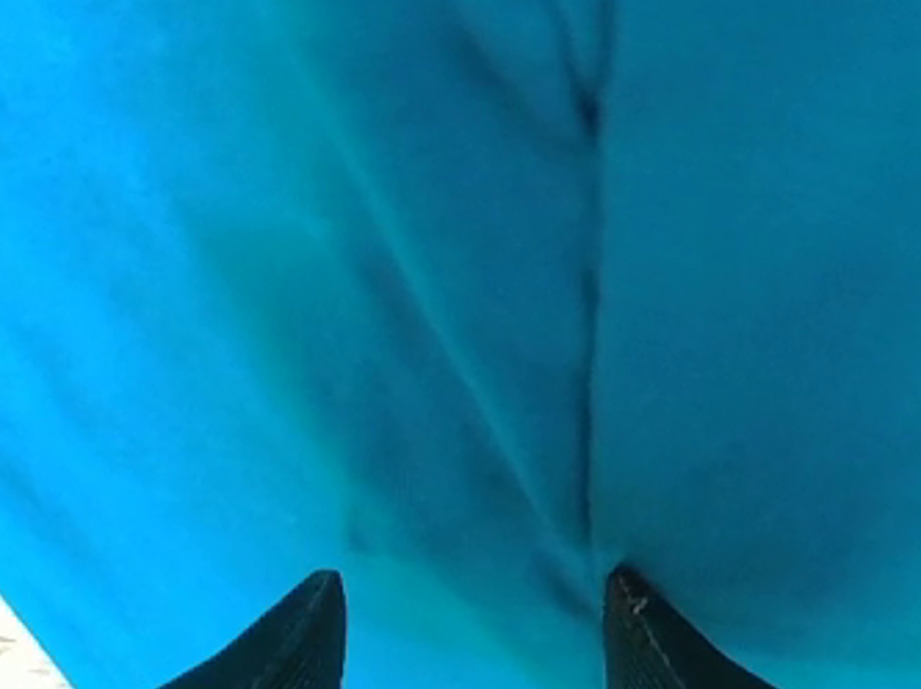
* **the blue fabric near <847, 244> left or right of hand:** right
